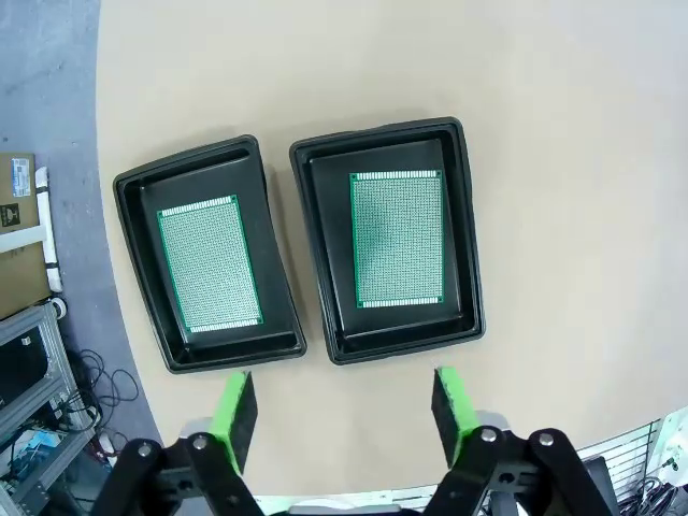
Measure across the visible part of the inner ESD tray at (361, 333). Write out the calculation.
Real span ≈ 13.4 cm
Edge pixels: (312, 254), (473, 225)
Span in pixels = √((473 - 312)² + (254 - 225)²) = 164 px
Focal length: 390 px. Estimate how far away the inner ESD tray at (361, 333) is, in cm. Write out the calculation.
Distance from the camera = focal length · real span / span in pixels = 390 · 13.4 / 164 = 31.9 cm
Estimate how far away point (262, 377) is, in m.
0.363
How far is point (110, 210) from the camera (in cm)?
32.7
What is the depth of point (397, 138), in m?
0.294
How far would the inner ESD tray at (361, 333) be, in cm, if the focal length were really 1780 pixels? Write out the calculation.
Distance from the camera = focal length · real span / span in pixels = 1780 · 13.4 / 164 = 145.4 cm
